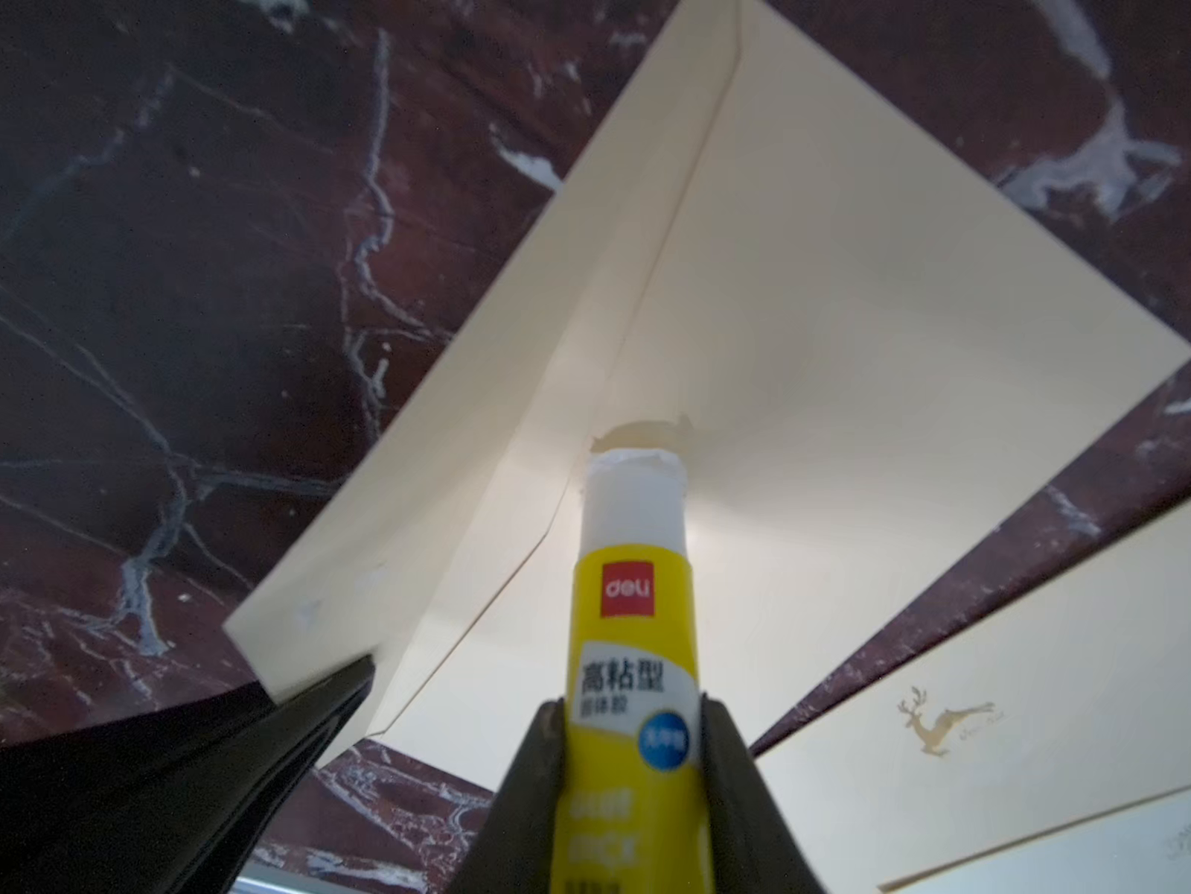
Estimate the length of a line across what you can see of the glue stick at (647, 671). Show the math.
Actual size ≈ 2.3 cm
Edges: (567, 671), (697, 671)
Apparent size = 697 − 567 = 130 px
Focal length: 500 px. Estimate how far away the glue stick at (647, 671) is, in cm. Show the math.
Distance from the camera = focal length × actual size ÷ apparent size = 500 × 2.3 ÷ 130 = 8.8 cm
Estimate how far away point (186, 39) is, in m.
0.088
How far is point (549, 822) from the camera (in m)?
0.068
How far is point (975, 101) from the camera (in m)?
0.085
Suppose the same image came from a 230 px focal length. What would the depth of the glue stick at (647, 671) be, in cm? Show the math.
Distance from the camera = focal length × actual size ÷ apparent size = 230 × 2.3 ÷ 130 = 4.1 cm
